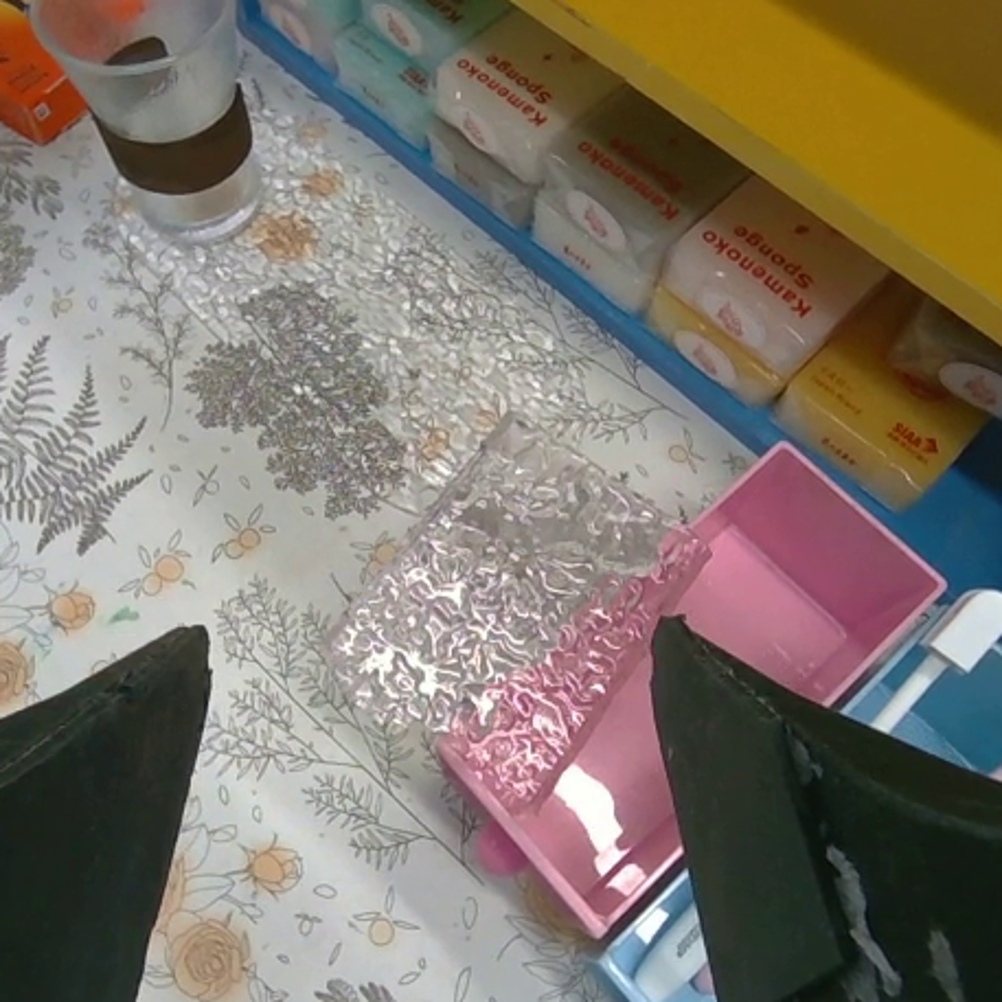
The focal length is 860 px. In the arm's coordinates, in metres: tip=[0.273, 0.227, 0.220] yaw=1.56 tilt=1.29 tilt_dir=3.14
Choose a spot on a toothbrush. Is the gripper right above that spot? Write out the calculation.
Toothbrush: pixel (978, 619)
Where the gripper would land: (444, 768)
Offset right in the image ≈ 0.167 m
Offset up in the image ≈ 0.042 m
Image right, in the arm's axes = (cos(yaw), sin(yaw)) = (cos(1.56), sin(1.56)) = (0.011, 1.000)
Image up, in the arm's axes = (-sin(yaw), cos(yaw)) = (-1.000, 0.011)
Move = offset right × image right + offset up × image up = 0.167 × (0.011, 1.000) + 0.042 × (-1.000, 0.011) = (-0.040, 0.167) m
Target = tip + move = (0.273, 0.227) + (-0.040, 0.167) = (0.233, 0.394) m
Length of the move = √((-0.040)² + 0.167²) = 0.172 m
Lined up (within 0.02 m)? 0.172 ≥ 0.02, so no
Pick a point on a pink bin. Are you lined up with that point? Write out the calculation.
Pink bin: pixel (810, 590)
Where the gripper would land: (444, 768)
Offset right in the image ≈ 0.149 m
Offset up in the image ≈ 0.081 m
Image right, in the arm's axes = (cos(yaw), sin(yaw)) = (cos(1.56), sin(1.56)) = (0.011, 1.000)
Image up, in the arm's axes = (-sin(yaw), cos(yaw)) = (-1.000, 0.011)
Move = offset right × image right + offset up × image up = 0.149 × (0.011, 1.000) + 0.081 × (-1.000, 0.011) = (-0.079, 0.150) m
Target = tip + move = (0.273, 0.227) + (-0.079, 0.150) = (0.194, 0.377) m
Length of the move = √((-0.079)² + 0.150²) = 0.170 m
Lined up (within 0.02 m)? 0.170 ≥ 0.02, so no
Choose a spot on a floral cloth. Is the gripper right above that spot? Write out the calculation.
Floral cloth: pixel (44, 437)
Where the gripper would land: (444, 768)
Offset right in the image ≈ -0.188 m
Offset up in the image ≈ 0.161 m
Image right, in the arm's axes = (cos(yaw), sin(yaw)) = (cos(1.56), sin(1.56)) = (0.011, 1.000)
Image up, in the arm's axes = (-sin(yaw), cos(yaw)) = (-1.000, 0.011)
Move = offset right × image right + offset up × image up = -0.188 × (0.011, 1.000) + 0.161 × (-1.000, 0.011) = (-0.163, -0.186) m
Target = tip + move = (0.273, 0.227) + (-0.163, -0.186) = (0.110, 0.041) m
Length of the move = √((-0.163)² + (-0.186)²) = 0.247 m
Lined up (within 0.02 m)? 0.247 ≥ 0.02, so no
